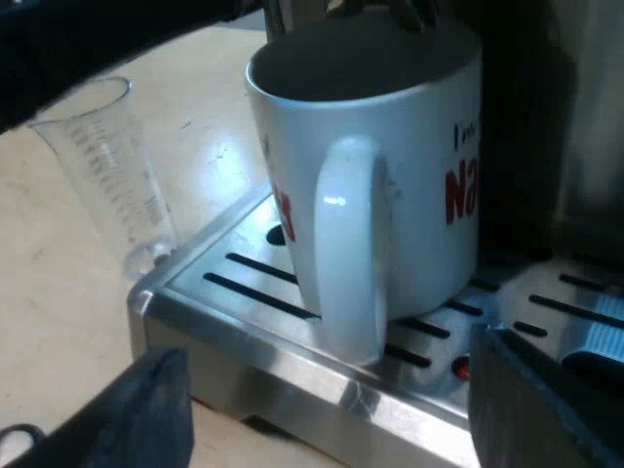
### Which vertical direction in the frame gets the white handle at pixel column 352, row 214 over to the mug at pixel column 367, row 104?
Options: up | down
up

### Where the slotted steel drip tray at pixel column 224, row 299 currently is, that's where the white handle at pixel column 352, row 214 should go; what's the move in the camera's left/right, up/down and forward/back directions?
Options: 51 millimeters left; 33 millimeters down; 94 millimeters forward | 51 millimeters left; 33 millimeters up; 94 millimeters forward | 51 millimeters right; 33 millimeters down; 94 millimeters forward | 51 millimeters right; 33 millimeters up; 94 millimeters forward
51 millimeters left; 33 millimeters down; 94 millimeters forward

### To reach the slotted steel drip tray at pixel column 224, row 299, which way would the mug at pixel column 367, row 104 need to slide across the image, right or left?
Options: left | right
left

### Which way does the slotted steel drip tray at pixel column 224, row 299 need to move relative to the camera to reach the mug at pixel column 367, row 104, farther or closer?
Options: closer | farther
closer

